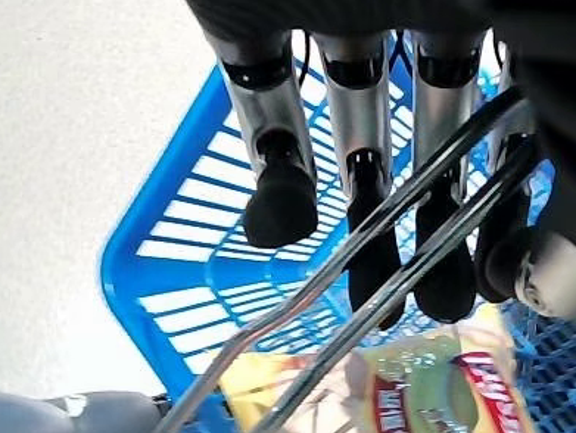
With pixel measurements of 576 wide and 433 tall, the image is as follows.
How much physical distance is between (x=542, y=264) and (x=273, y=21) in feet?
0.221

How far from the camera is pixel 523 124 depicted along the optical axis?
0.109 meters

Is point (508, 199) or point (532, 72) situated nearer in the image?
point (532, 72)

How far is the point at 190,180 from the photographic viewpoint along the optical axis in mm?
323

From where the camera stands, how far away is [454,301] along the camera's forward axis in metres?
0.120

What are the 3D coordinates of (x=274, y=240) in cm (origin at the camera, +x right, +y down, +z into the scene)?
(-0.3, 0.7, 12.5)

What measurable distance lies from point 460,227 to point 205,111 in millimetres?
206

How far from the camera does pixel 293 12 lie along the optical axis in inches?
2.98

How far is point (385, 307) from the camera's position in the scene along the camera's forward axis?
0.116 meters

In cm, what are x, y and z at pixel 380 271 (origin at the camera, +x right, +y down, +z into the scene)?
(2.6, 1.6, 12.8)

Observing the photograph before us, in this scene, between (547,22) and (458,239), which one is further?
(458,239)

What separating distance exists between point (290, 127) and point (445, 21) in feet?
0.214

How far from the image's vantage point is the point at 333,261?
0.412 feet

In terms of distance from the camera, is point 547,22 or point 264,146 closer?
point 547,22

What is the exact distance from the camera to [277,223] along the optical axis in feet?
0.407

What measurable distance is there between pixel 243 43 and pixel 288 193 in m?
0.035

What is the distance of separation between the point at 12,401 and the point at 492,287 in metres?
0.195

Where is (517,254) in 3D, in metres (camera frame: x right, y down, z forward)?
(0.054, 0.008, 0.102)

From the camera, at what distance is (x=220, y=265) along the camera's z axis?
1.248ft

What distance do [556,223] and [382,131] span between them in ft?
0.202

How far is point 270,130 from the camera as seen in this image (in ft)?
0.427
